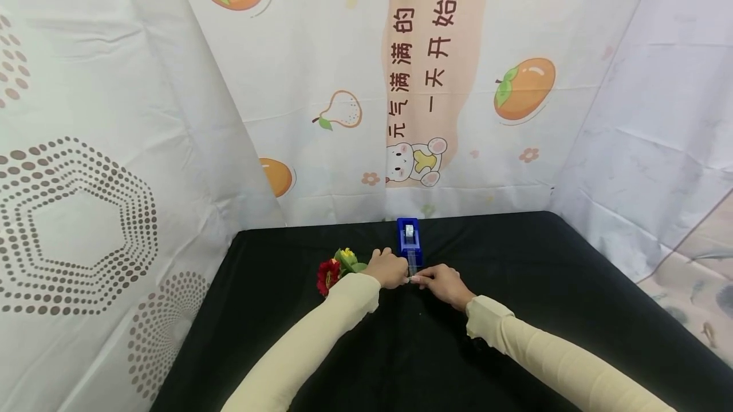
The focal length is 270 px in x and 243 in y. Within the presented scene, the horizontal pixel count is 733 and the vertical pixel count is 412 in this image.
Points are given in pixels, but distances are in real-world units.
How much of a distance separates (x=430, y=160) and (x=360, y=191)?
219 mm

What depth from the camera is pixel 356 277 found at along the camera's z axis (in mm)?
468

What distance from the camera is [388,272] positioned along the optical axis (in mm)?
498

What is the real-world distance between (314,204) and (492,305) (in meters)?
0.559

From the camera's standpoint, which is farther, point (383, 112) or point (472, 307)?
point (383, 112)

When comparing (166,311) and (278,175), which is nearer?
(166,311)

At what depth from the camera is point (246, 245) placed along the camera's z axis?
0.795m

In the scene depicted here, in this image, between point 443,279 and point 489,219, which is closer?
point 443,279

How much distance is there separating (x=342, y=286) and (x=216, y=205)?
510 mm

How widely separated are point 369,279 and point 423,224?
1.571 ft

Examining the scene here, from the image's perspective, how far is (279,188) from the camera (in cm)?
73.2

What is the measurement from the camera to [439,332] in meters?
0.554

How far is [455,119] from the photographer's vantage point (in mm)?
642

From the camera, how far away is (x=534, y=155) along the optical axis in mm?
727

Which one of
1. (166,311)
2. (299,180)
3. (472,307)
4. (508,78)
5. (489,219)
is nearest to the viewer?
(472,307)

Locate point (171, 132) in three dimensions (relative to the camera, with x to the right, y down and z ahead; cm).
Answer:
(-41.7, -17.9, 58.4)

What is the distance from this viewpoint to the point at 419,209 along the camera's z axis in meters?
0.850

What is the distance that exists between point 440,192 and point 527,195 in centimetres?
27.9

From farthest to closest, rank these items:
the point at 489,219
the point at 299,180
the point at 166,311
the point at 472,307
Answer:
the point at 489,219, the point at 299,180, the point at 166,311, the point at 472,307

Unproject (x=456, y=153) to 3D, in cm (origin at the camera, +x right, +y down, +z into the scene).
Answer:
(25.0, -15.2, 69.8)

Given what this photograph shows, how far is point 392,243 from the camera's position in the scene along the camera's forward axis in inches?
32.06

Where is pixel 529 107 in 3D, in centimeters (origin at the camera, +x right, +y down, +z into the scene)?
(40.9, -26.5, 64.6)

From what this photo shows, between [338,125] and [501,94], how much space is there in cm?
39.1
